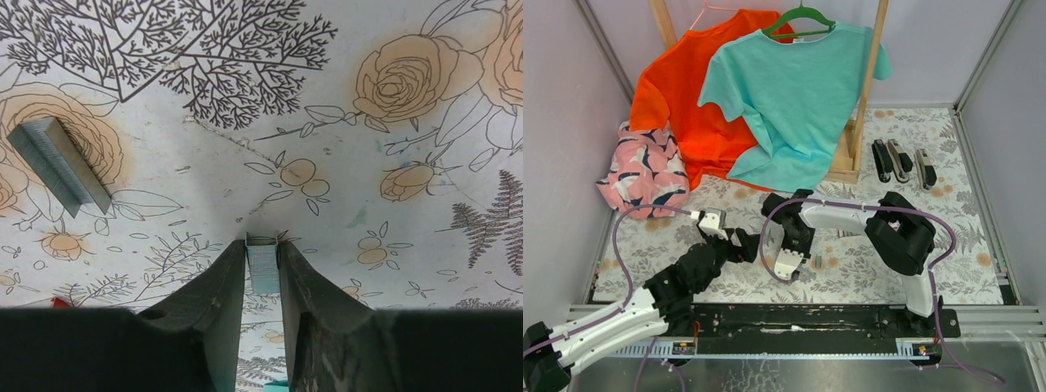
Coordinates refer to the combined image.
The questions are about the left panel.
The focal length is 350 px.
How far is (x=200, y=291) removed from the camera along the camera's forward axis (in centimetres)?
8.5

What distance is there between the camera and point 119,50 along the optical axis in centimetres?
9.1

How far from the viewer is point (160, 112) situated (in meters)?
0.104

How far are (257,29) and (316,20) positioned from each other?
0.015 meters

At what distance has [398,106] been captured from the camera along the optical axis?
10.3 centimetres

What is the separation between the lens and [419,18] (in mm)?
86

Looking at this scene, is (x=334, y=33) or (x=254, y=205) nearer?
(x=334, y=33)

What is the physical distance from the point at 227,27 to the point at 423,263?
5.17 inches

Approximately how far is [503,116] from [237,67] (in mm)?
81

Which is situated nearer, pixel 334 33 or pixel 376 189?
pixel 334 33

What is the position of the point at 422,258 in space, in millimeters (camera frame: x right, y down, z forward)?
(72, 28, 157)

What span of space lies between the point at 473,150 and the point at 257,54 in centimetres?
7.7

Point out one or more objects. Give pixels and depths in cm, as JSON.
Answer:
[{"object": "short staple strip", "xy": [262, 265], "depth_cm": 15.4}]

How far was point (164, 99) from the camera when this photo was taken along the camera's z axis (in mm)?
101

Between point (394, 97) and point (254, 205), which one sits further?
point (254, 205)

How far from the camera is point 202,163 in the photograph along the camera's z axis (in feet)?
0.387

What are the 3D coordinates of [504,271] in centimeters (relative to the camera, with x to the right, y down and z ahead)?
(11.6, 3.6, 16.5)

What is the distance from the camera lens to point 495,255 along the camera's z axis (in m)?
0.156
